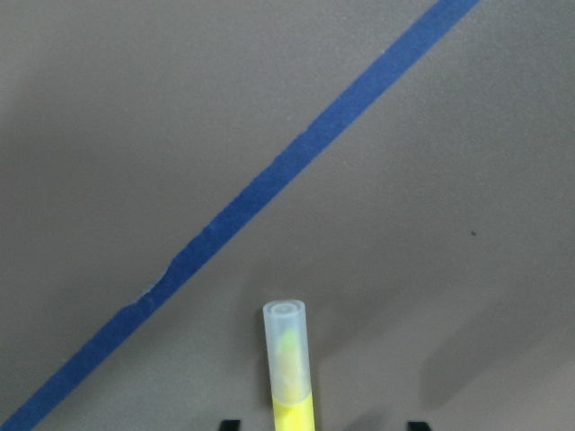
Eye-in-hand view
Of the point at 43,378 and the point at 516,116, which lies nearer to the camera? the point at 516,116
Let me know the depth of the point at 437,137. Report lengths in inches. 5.9 in
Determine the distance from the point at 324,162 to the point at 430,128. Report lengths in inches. 1.6 in
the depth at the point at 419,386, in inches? 6.6 in
